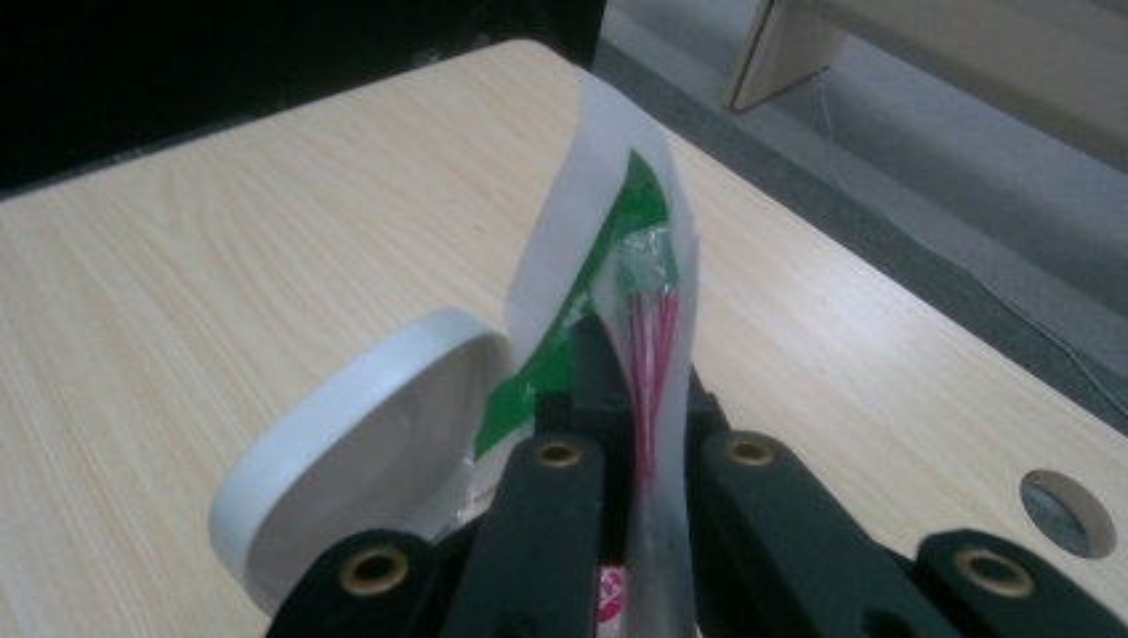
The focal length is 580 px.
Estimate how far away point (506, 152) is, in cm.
43.9
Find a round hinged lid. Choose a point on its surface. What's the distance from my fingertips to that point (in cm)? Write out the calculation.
Where the fingertips would meet: pixel (608, 352), depth ≈ 11.2 cm
Round hinged lid: pixel (357, 466), depth ≈ 11.6 cm
Ahead = object depth − fingertip depth = 11.6 − 11.2 = 0.4 cm
Right of the fingertips ≈ -5.0 cm
Down from the fingertips ≈ 2.3 cm
Distance = √(ahead² + right² + down²) = √(0.4² + (-5.0)² + 2.3²) = 5.5 cm
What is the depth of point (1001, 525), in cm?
30.5
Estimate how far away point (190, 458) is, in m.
0.27
